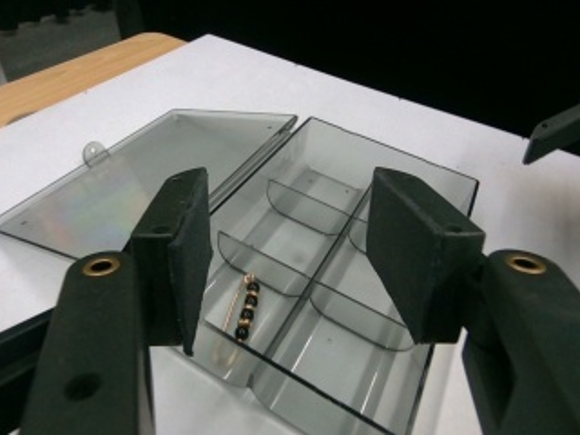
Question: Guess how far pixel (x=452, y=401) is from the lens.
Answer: 0.200 m

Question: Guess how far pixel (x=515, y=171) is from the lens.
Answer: 0.359 m

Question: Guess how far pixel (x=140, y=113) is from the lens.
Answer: 0.344 m

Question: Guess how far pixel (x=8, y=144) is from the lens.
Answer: 0.286 m

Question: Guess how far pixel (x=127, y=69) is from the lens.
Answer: 0.434 m

